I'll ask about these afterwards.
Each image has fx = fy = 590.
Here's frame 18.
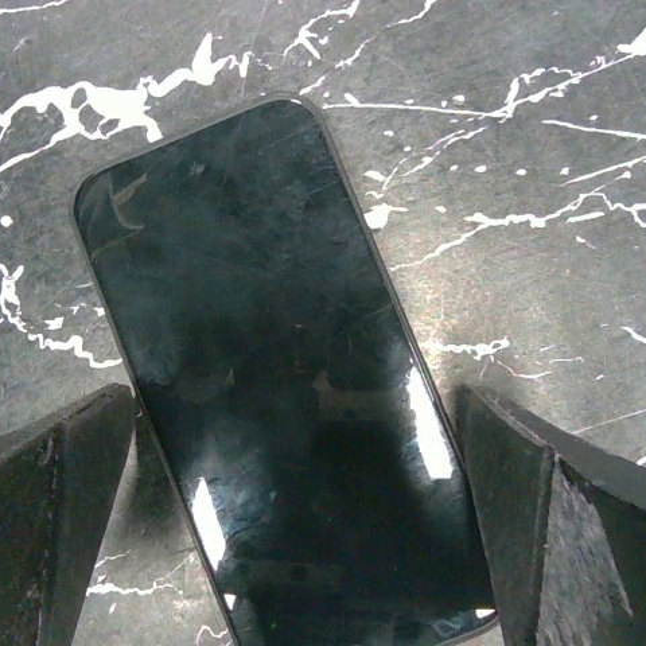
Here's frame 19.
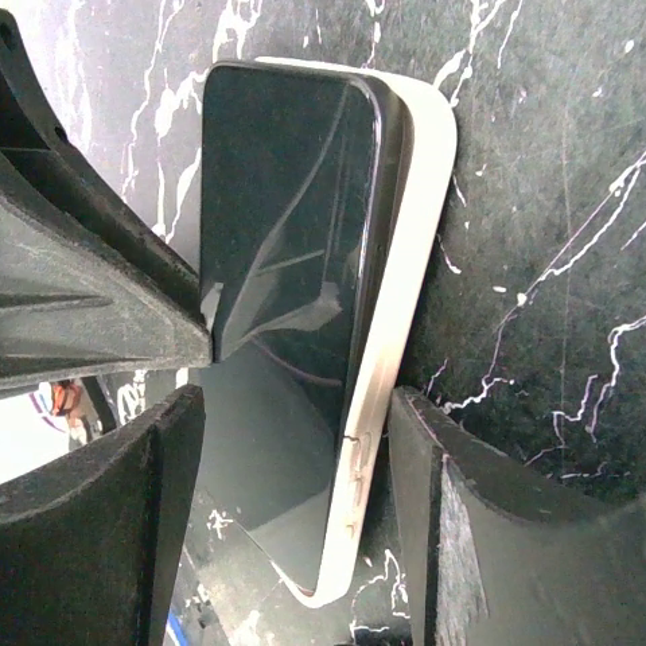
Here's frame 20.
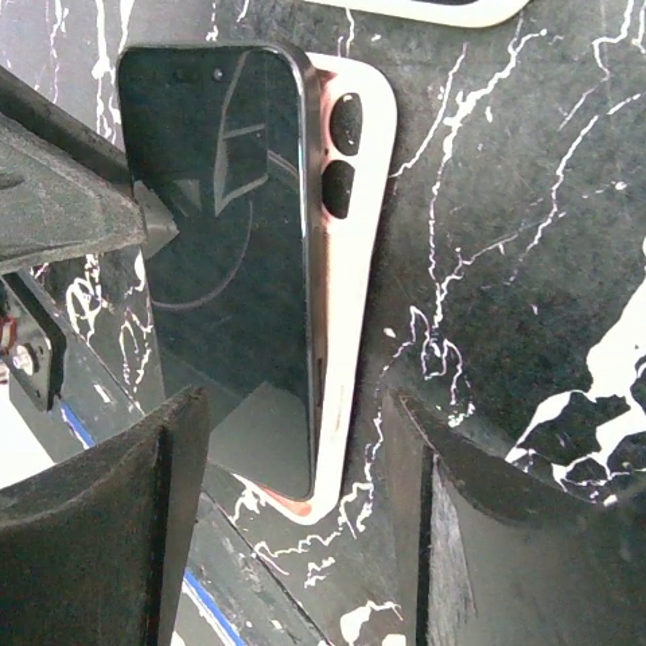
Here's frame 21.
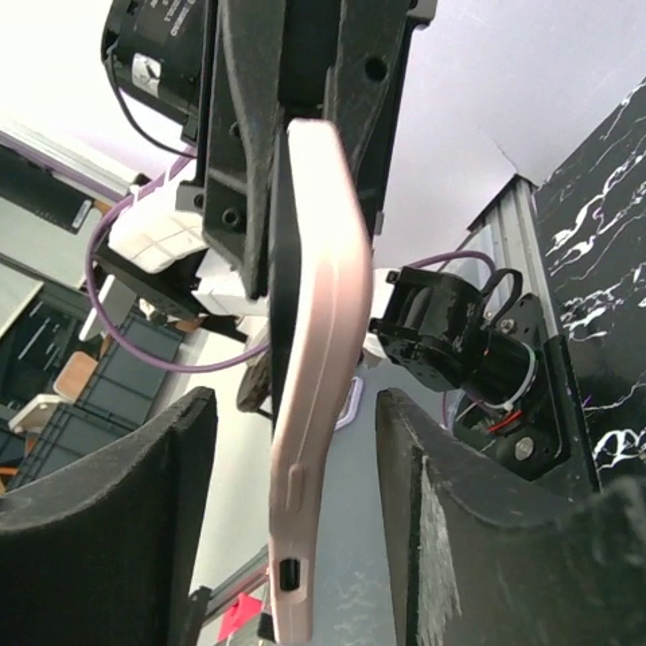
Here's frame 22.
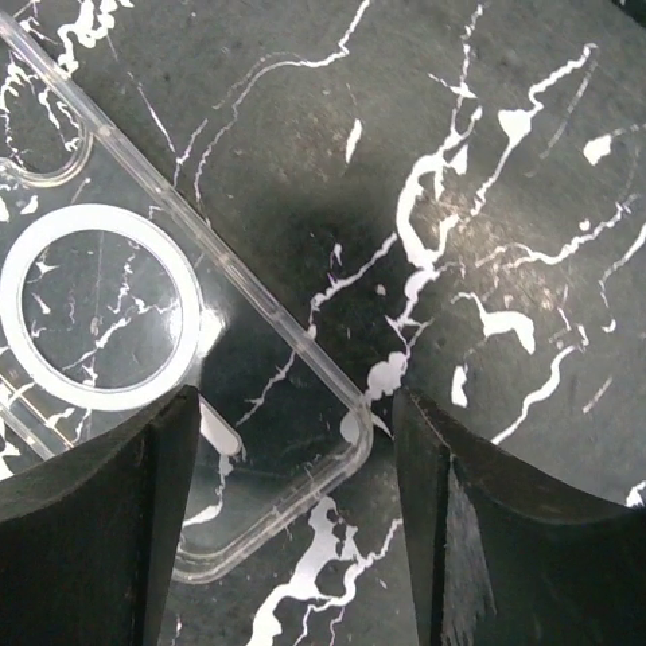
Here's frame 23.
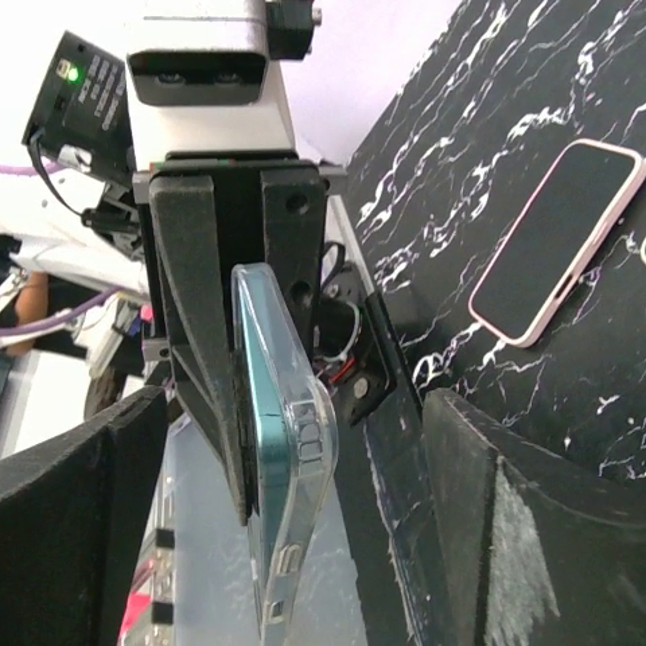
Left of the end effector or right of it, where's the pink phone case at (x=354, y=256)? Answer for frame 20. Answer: right
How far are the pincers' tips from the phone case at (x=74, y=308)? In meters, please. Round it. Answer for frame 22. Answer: 0.06 meters
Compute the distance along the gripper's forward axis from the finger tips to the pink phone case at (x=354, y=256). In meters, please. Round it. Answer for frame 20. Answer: 0.04 meters
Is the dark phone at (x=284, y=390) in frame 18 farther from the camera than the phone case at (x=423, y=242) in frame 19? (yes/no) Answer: yes
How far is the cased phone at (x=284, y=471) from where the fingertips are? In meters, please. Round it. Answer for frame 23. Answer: 0.02 meters
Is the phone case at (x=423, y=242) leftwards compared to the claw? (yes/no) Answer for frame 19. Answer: no
